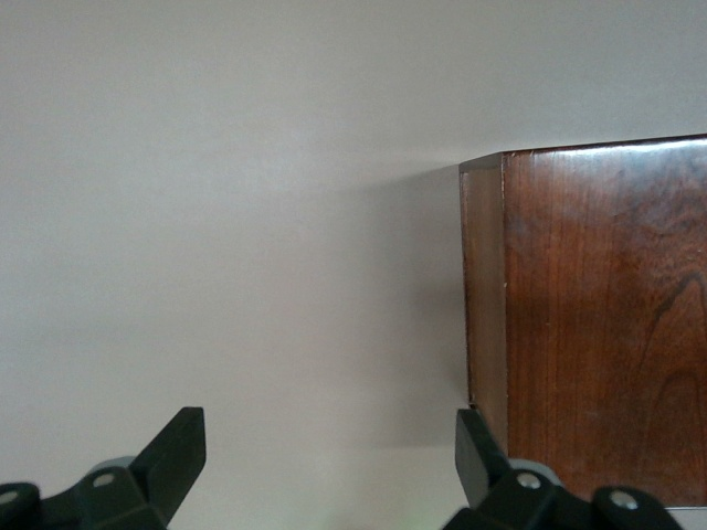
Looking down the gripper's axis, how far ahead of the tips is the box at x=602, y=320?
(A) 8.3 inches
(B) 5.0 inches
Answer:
A
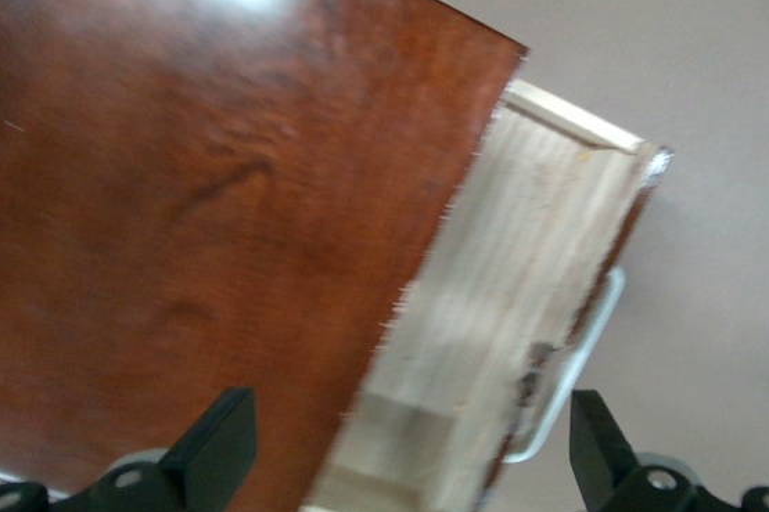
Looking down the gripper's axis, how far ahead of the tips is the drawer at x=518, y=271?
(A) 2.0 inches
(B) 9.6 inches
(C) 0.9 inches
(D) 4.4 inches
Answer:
B
